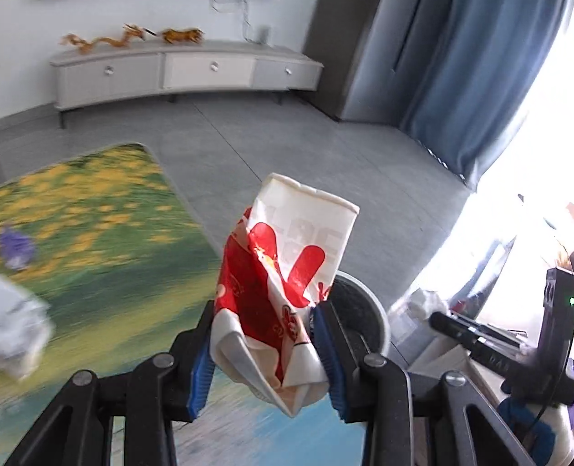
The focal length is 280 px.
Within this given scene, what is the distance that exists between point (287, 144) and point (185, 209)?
128.3 centimetres

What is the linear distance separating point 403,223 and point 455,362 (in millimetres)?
961

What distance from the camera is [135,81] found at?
3.992 ft

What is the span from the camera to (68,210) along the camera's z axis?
0.253 meters

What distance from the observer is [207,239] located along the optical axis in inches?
10.96

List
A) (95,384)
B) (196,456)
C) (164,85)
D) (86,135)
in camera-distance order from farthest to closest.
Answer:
1. (164,85)
2. (86,135)
3. (196,456)
4. (95,384)

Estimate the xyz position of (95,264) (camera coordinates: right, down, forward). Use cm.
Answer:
(-18.1, 3.0, 22.0)

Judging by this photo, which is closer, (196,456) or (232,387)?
(196,456)

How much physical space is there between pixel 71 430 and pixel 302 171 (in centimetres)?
134.1

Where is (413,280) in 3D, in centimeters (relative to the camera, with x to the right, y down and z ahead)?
(49.6, 18.4, 101.0)

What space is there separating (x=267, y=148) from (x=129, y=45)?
1.041 meters

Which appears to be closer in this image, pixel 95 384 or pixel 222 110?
pixel 95 384

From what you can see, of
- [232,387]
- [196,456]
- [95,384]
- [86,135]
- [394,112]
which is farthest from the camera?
[394,112]

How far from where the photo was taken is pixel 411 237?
3.956 feet

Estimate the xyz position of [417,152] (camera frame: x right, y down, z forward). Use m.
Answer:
(1.103, -0.678, 2.110)

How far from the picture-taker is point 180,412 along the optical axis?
61 mm

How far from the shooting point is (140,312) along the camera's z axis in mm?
205

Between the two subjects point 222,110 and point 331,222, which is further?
point 222,110

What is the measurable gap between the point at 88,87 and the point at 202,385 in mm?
1641

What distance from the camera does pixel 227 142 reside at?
1346 millimetres

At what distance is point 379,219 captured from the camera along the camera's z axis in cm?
122.7

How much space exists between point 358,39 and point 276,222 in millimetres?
1986

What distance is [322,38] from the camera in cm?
177.3
